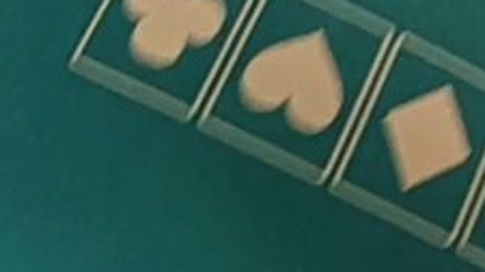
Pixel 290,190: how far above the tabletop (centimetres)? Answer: 0.0
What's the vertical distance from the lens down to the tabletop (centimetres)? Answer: 22.6
